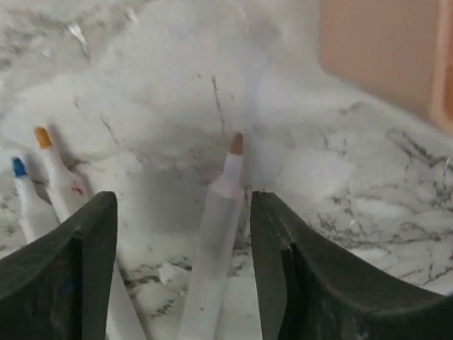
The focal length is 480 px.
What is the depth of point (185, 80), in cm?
16.0
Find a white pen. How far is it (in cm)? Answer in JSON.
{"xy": [224, 201], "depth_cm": 16.7}
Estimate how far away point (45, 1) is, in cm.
15.6
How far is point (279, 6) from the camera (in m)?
0.154
